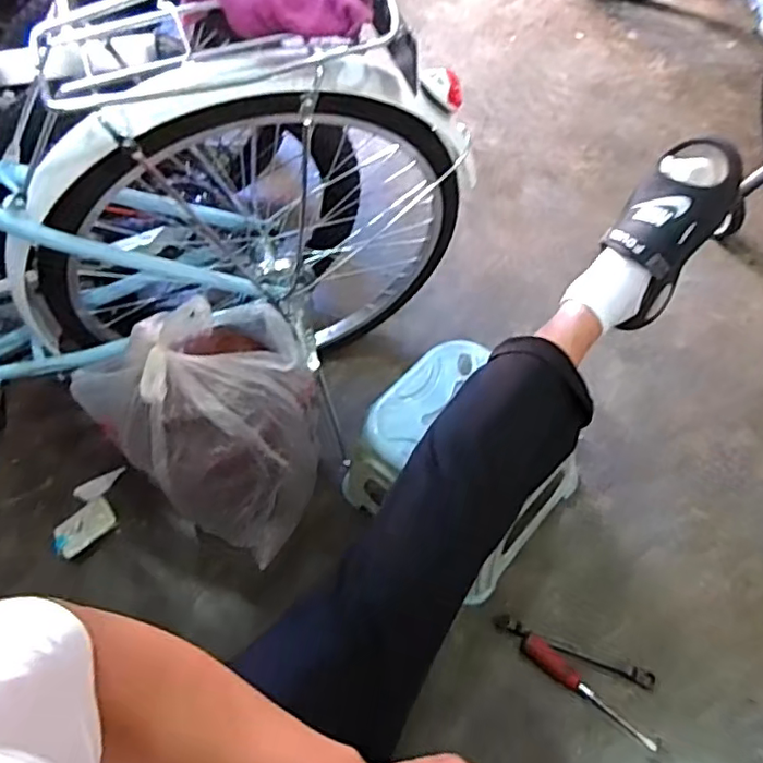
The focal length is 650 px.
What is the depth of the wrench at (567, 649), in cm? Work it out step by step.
Opposite edges: (494, 617), (655, 684)
Real span parallel to the image plane ≈ 23.6 cm
Span in pixels = √((655 − 494)² + (684 − 617)²) = 174 px
Distance from the camera = focal length × real span ÷ span in pixels = 650 × 23.6 ÷ 174 = 88.2 cm
